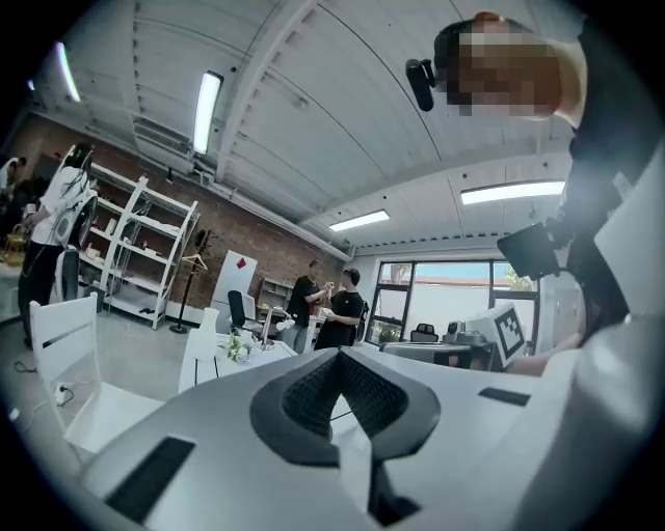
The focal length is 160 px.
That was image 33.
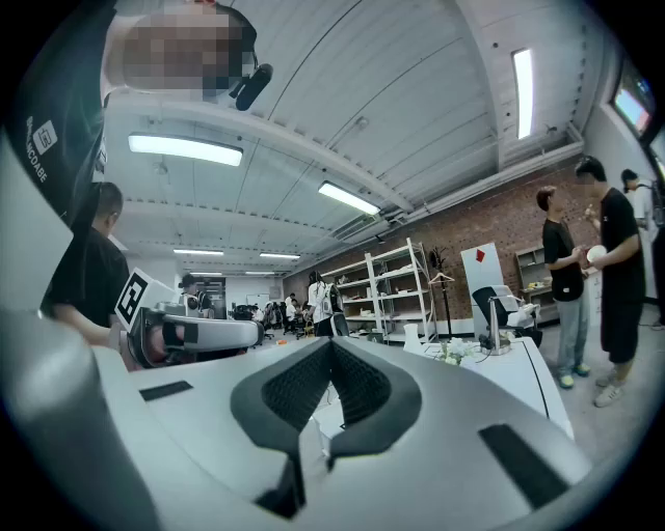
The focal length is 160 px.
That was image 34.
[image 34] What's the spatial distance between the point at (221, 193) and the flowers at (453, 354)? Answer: approx. 309 cm
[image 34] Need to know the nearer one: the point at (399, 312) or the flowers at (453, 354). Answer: the flowers at (453, 354)
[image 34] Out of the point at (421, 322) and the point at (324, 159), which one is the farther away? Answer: the point at (421, 322)
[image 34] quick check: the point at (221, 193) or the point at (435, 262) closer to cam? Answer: the point at (221, 193)
